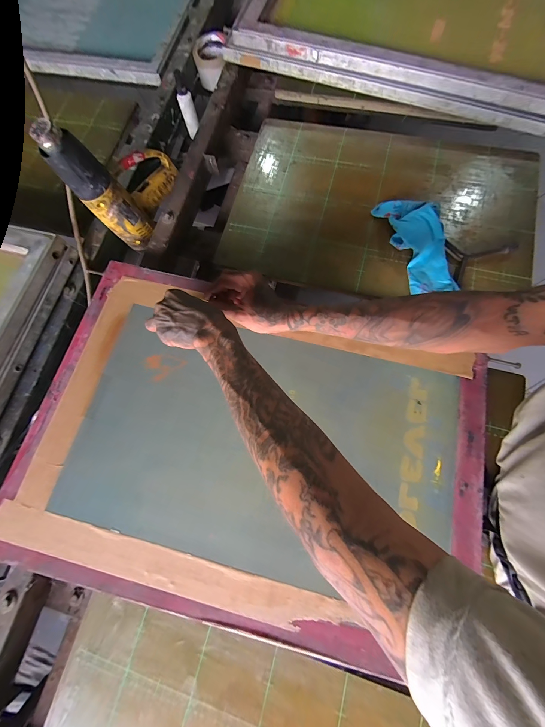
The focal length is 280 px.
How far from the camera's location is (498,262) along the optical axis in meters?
0.509

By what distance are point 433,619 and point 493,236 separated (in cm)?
63.8

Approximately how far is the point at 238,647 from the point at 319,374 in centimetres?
42.0

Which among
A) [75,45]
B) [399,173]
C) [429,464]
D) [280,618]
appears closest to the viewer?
[280,618]

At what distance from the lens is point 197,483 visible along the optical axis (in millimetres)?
397

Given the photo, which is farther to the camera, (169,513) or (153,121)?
(153,121)

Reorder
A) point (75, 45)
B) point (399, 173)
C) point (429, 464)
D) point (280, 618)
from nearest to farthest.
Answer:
point (280, 618), point (429, 464), point (399, 173), point (75, 45)

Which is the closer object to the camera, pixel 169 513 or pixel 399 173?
pixel 169 513

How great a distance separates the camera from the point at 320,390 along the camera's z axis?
0.433 metres

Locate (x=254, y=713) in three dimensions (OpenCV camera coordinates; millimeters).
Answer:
(-25, 484, 382)

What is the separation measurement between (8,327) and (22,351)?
4.2 centimetres

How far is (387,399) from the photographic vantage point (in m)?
0.430

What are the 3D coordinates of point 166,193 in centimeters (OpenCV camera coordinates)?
(-21.9, -35.2, 57.1)

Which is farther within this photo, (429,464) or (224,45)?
(224,45)

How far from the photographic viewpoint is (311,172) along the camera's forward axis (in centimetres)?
60.0

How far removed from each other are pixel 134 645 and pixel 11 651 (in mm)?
175

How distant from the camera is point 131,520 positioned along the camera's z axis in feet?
1.249

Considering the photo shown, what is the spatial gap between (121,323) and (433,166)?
0.684 metres

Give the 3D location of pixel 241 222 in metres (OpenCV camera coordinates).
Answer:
(-0.064, -0.297, 0.583)

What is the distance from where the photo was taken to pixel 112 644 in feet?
1.336

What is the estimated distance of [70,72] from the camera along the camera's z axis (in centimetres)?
69.8

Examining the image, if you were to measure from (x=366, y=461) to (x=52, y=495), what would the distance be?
45.3 cm

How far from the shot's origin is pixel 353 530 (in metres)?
0.177
